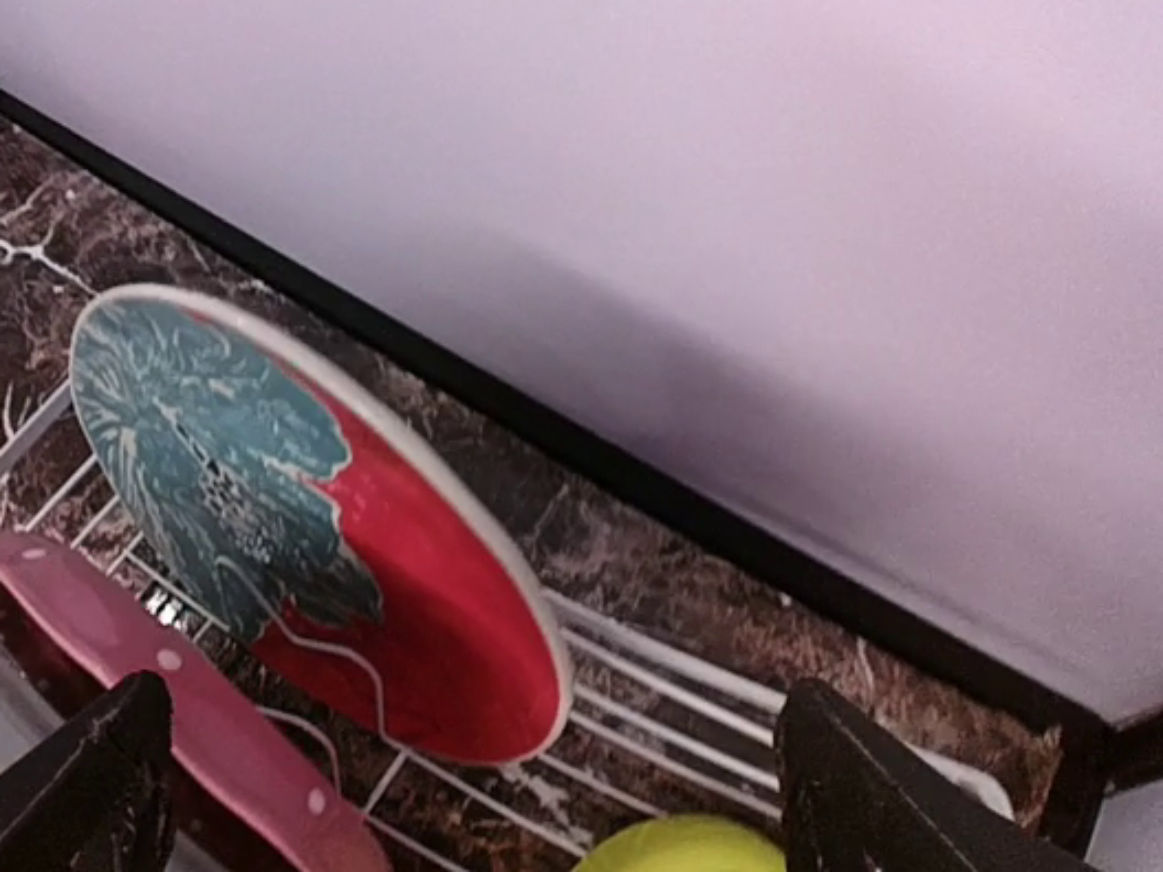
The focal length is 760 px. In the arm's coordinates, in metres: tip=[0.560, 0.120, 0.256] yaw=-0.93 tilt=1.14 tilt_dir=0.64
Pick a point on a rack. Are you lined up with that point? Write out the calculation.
Rack: at (666, 729)
Where the gripper would land, going straight down: (481, 828)
Gap right in the picture ≈ 0.084 m
Gap up in the picture ≈ 0.042 m
Picture right, in the arm's axes = (cos(yaw), sin(yaw)) = (cos(-0.93), sin(-0.93)) = (0.598, -0.802)
Picture up, in the arm's axes = (-sin(yaw), cos(yaw)) = (0.802, 0.598)
Move = gap right * picture right + gap up * picture up = 0.084 * (0.598, -0.802) + 0.042 * (0.802, 0.598) = (0.084, -0.042) m
Target = tip + move = (0.560, 0.120) + (0.084, -0.042) = (0.644, 0.078) m
Distance to move = sqrt(0.084^2 + (-0.042)^2) = 0.094 m
Lined up (within 0.02 m)? 0.094 >= 0.02, so no
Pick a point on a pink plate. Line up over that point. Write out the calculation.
Pink plate: at (64, 619)
Where the gripper would land, going straight down: (481, 828)
Gap right in the picture ≈ -0.098 m
Gap up in the picture ≈ 0.029 m
Picture right, in the arm's axes = (cos(yaw), sin(yaw)) = (cos(-0.93), sin(-0.93)) = (0.598, -0.802)
Picture up, in the arm's axes = (-sin(yaw), cos(yaw)) = (0.802, 0.598)
Move = gap right * picture right + gap up * picture up = -0.098 * (0.598, -0.802) + 0.029 * (0.802, 0.598) = (-0.035, 0.096) m
Target = tip + move = (0.560, 0.120) + (-0.035, 0.096) = (0.525, 0.216) m
Distance to move = sqrt((-0.035)^2 + 0.096^2) = 0.102 m
Lined up before moving (within 0.02 m)? 0.102 >= 0.02, so no
